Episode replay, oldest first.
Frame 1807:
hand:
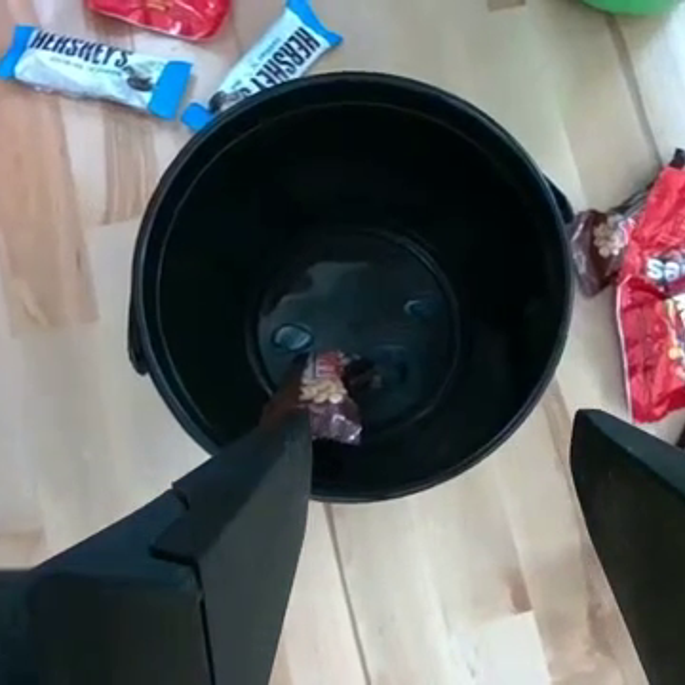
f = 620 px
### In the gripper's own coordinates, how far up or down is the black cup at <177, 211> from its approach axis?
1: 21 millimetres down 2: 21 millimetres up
2: 21 millimetres up

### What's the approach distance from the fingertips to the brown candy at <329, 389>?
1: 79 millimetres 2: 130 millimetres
2: 130 millimetres

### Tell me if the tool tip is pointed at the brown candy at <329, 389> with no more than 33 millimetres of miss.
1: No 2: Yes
1: No

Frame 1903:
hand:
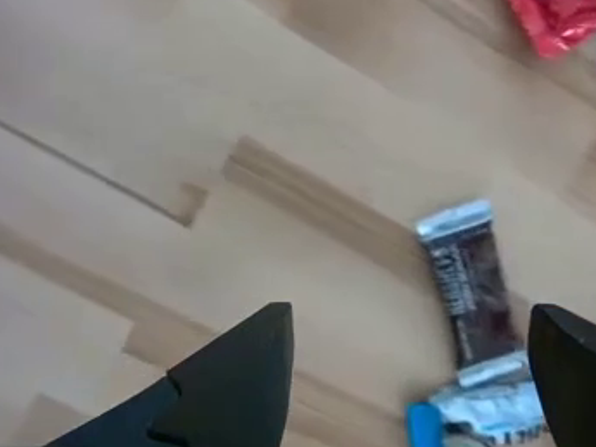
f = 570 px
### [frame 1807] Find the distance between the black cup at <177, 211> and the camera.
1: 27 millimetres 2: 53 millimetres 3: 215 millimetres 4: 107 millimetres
3: 215 millimetres

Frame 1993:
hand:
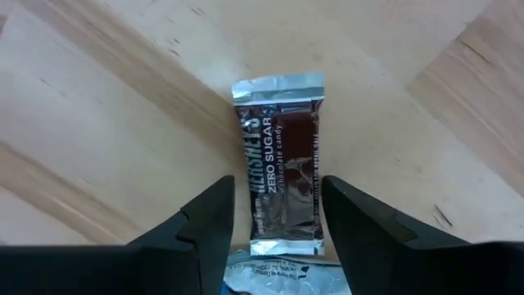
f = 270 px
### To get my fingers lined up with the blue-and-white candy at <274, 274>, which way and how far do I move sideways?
5 millimetres to the left

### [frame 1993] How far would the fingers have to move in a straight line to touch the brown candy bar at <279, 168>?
15 millimetres

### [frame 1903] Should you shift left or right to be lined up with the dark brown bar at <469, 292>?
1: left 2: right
2: right

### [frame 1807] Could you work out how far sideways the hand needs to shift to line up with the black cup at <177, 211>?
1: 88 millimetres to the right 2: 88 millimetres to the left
2: 88 millimetres to the left

